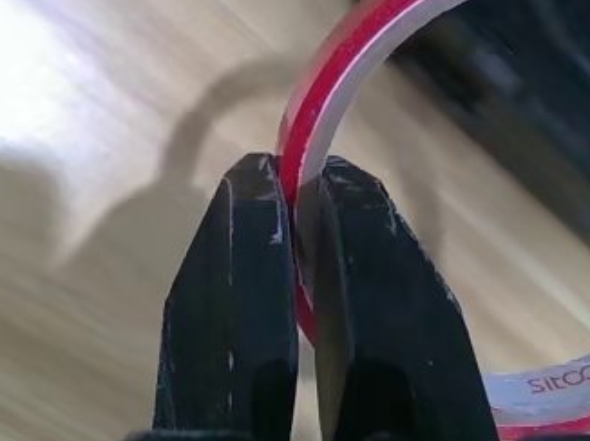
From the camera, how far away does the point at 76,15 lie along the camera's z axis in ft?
0.530

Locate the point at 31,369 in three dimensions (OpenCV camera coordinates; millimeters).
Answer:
(-59, 33, 161)

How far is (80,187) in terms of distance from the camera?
0.164 m

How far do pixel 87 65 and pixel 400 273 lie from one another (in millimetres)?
100

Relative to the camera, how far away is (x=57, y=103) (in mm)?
161

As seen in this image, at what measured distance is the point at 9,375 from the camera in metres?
0.159

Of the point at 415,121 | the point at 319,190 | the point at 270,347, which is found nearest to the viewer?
the point at 270,347

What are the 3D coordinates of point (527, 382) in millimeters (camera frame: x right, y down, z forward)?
(47, 32, 155)

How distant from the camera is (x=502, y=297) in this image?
225mm

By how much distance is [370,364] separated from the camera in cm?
8.5

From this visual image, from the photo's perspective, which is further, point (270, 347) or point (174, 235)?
point (174, 235)

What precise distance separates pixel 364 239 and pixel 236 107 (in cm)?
8.7

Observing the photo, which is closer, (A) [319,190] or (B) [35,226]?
(A) [319,190]

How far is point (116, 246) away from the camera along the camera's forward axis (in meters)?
0.169

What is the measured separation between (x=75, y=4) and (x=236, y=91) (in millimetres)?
45

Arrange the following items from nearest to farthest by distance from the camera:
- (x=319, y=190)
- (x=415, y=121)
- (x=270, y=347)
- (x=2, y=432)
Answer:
(x=270, y=347), (x=319, y=190), (x=2, y=432), (x=415, y=121)

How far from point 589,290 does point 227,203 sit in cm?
17.0

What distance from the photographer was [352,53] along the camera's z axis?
116 mm

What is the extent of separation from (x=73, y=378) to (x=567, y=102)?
0.145m

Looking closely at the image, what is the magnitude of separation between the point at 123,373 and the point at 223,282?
0.284 ft

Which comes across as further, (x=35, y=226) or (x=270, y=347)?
(x=35, y=226)

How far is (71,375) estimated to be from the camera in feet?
0.543

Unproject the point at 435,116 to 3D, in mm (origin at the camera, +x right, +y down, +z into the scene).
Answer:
(41, -31, 212)
